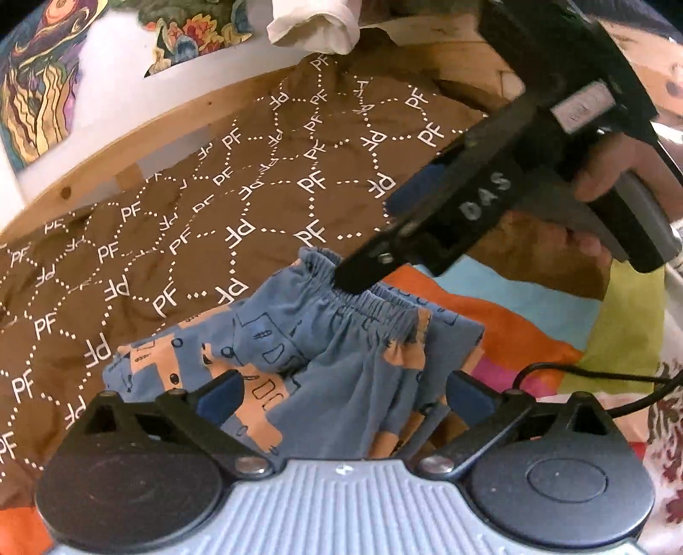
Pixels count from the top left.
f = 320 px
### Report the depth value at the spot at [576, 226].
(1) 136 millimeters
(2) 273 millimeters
(1)

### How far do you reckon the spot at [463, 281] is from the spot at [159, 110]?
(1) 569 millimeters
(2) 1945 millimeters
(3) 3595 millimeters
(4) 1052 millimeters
(1)

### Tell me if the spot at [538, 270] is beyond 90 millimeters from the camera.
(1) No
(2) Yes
(2)

